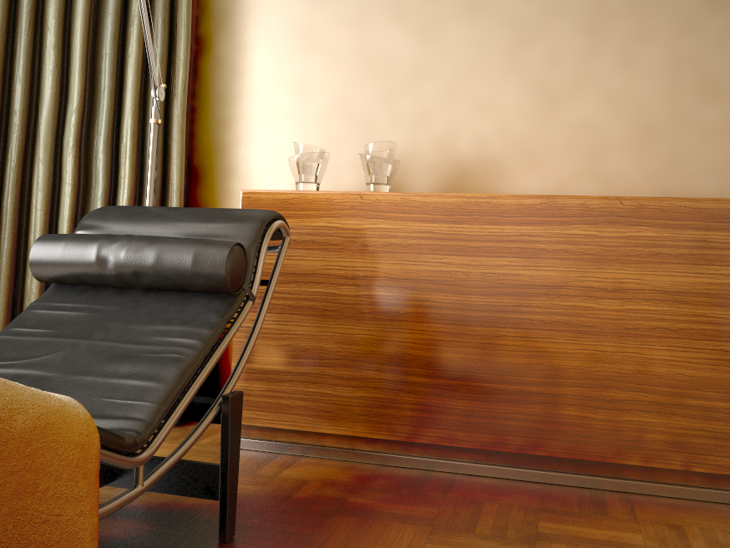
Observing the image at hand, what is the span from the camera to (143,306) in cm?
186

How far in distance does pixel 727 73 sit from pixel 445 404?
1549 millimetres

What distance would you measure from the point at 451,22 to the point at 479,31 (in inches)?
4.6

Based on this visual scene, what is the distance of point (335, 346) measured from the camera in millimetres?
2508

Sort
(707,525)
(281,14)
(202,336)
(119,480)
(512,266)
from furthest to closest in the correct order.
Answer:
(281,14) → (512,266) → (707,525) → (119,480) → (202,336)

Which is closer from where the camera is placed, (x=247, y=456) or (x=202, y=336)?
(x=202, y=336)

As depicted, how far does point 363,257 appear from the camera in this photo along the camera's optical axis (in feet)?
8.13

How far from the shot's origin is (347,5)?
294 centimetres

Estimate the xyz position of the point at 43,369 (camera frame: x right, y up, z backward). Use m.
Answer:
(-0.72, -0.21, -1.68)

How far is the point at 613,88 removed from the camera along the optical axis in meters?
2.68

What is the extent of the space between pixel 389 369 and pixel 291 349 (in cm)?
35

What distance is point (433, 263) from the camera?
7.94 feet

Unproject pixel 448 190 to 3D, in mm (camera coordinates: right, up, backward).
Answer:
(326, 323, -2846)

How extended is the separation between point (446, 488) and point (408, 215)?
855 mm

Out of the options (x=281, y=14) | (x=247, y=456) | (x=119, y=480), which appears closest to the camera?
(x=119, y=480)

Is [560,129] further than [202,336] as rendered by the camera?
Yes

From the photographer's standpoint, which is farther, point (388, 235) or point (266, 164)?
point (266, 164)

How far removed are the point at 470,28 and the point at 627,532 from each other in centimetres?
185

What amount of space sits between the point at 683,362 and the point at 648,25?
1.26 metres

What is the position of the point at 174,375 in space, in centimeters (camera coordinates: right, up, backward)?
(-41, -21, -161)

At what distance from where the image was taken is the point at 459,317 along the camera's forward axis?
240 centimetres

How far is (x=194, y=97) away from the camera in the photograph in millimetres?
3122

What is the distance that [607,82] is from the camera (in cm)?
269
